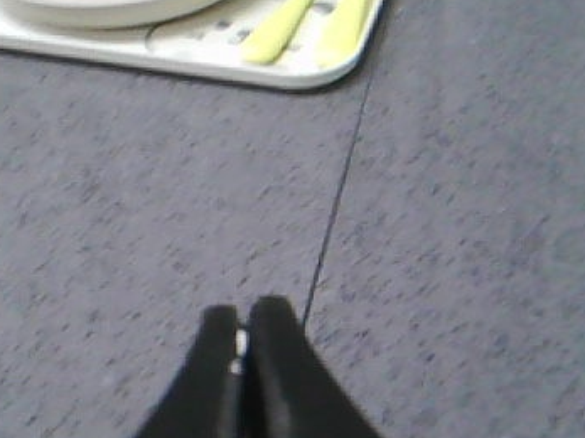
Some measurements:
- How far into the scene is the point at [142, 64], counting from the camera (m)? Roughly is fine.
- 0.45 m
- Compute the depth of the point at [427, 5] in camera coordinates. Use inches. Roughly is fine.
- 20 in
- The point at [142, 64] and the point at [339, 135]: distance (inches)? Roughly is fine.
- 5 in
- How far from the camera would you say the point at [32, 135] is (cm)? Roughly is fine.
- 41 cm
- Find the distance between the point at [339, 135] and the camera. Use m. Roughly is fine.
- 0.41 m
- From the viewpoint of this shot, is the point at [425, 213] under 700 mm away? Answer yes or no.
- yes
